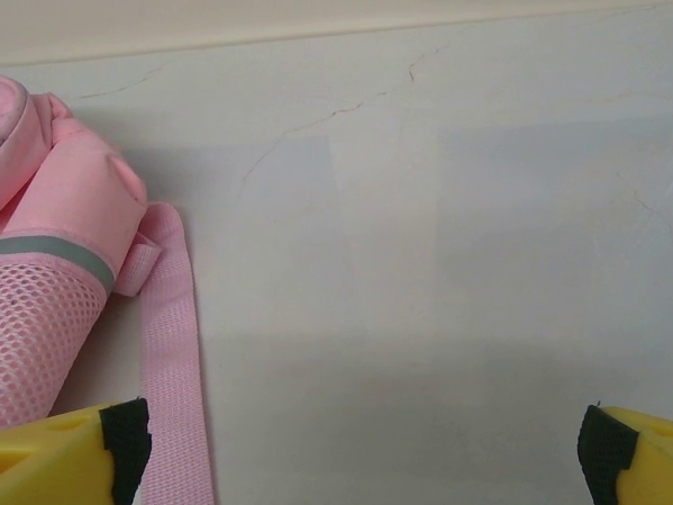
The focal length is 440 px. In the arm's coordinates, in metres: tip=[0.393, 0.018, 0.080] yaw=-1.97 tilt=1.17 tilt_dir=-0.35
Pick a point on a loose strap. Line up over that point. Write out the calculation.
Loose strap: pixel (172, 384)
Where the gripper would land: (382, 502)
Offset right in the image ≈ -0.085 m
Offset up in the image ≈ 0.045 m
Image right, in the arm's axes = (cos(yaw), sin(yaw)) = (cos(-1.97), sin(-1.97)) = (-0.389, -0.921)
Image up, in the arm's axes = (-sin(yaw), cos(yaw)) = (0.921, -0.389)
Move = offset right · image right + offset up · image up = -0.085 · (-0.389, -0.921) + 0.045 · (0.921, -0.389) = (0.075, 0.061) m
Goal = tip + move = (0.393, 0.018) + (0.075, 0.061) = (0.468, 0.079) m
Length of the move = √(0.075² + 0.061²) = 0.097 m
Already lined up (within 0.02 m)? 0.097 ≥ 0.02, so no
